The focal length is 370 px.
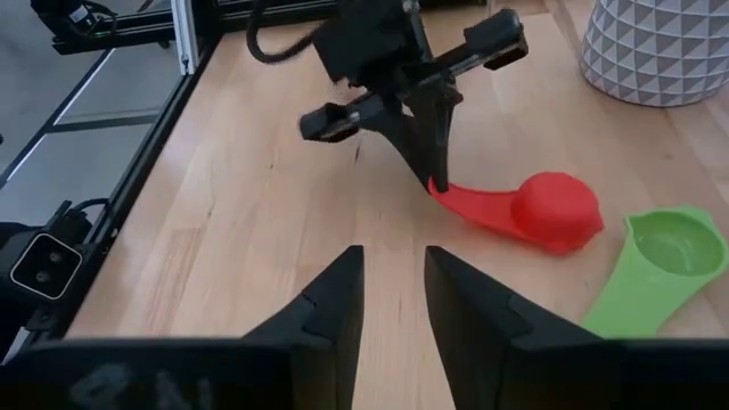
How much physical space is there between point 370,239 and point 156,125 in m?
0.32

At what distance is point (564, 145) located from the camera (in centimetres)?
33.5

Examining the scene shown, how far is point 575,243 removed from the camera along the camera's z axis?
0.26m

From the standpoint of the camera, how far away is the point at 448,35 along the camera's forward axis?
1.558 feet

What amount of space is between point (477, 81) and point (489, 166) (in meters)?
0.13

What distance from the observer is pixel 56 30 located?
0.58 meters

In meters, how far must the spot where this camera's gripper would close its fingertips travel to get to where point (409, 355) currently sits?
0.16

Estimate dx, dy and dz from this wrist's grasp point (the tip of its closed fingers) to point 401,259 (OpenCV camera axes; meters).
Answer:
(0.017, 0.024, 0.181)

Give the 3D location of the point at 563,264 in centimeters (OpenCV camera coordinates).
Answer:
(14.3, 4.3, 26.7)

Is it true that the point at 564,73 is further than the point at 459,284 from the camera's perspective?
Yes

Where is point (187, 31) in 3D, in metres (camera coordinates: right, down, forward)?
(-0.253, -0.247, 0.521)

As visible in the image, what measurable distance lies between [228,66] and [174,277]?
0.33 meters

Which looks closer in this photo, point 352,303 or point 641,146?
point 352,303

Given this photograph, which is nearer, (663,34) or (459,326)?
(459,326)

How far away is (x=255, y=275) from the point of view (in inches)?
11.89

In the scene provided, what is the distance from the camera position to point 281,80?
0.47 meters

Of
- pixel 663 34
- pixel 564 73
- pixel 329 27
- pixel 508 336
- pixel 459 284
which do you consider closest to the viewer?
pixel 508 336

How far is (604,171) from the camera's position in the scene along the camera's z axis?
0.31 meters

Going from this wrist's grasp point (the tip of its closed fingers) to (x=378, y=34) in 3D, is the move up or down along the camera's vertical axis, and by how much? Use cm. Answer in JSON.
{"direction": "up", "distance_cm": 12.4}

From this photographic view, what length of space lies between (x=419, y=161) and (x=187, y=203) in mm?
236

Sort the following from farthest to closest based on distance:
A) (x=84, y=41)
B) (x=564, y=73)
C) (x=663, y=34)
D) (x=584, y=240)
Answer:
1. (x=84, y=41)
2. (x=564, y=73)
3. (x=663, y=34)
4. (x=584, y=240)

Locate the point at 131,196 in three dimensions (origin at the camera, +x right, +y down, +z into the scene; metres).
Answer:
(-0.246, -0.009, 0.386)

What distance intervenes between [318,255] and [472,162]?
0.534ft

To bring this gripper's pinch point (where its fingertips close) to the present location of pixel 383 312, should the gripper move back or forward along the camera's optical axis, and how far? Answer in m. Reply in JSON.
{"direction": "forward", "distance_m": 0.157}

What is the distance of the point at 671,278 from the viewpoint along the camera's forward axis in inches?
8.99

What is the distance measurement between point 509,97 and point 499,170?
10.4cm

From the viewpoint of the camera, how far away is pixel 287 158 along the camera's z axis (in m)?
0.38
